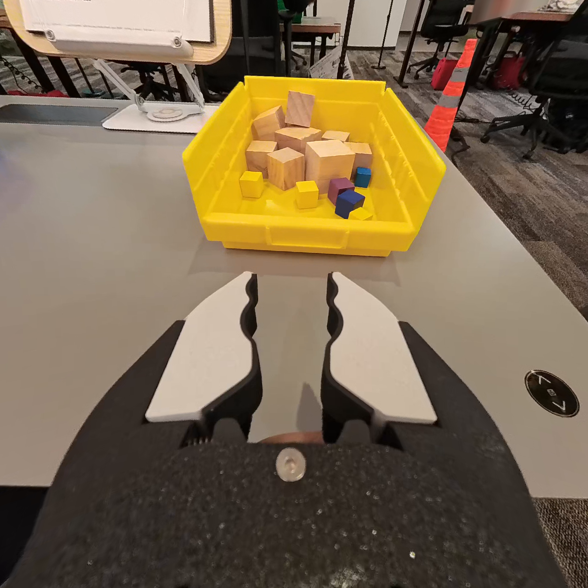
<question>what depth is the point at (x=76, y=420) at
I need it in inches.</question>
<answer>I'd say 6.7 inches.</answer>
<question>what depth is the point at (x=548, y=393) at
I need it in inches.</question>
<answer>I'd say 7.4 inches.</answer>
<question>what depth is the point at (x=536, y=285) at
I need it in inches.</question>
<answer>I'd say 10.1 inches.</answer>
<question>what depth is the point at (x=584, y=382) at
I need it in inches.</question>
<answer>I'd say 7.6 inches.</answer>
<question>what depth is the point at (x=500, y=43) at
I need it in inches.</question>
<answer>I'd say 139.9 inches.</answer>
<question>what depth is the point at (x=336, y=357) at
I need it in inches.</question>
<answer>I'd say 3.1 inches.</answer>
